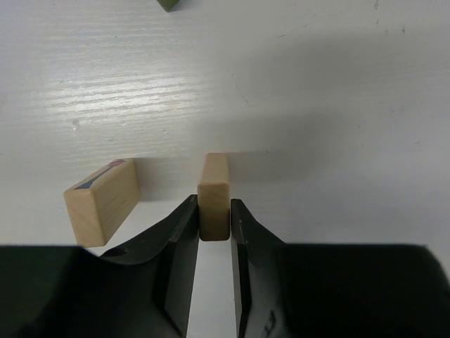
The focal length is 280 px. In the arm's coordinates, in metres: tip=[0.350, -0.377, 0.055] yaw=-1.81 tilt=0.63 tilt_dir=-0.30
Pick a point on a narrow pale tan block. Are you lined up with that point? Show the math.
Narrow pale tan block: at (100, 201)
Where the gripper would land if it went straight down: (213, 202)
Gap right in the image ≈ -0.054 m
Gap up in the image ≈ 0.006 m
Image right, in the arm's axes = (cos(yaw), sin(yaw)) = (cos(-1.81), sin(-1.81)) = (-0.237, -0.972)
Image up, in the arm's axes = (-sin(yaw), cos(yaw)) = (0.972, -0.237)
Move = gap right · image right + gap up · image up = -0.054 · (-0.237, -0.972) + 0.006 · (0.972, -0.237) = (0.019, 0.051) m
Target = tip + move = (0.350, -0.377) + (0.019, 0.051) = (0.369, -0.326) m
Distance to move = √(0.019² + 0.051²) = 0.054 m
Lined up (within 0.02 m)? 0.054 ≥ 0.02, so no
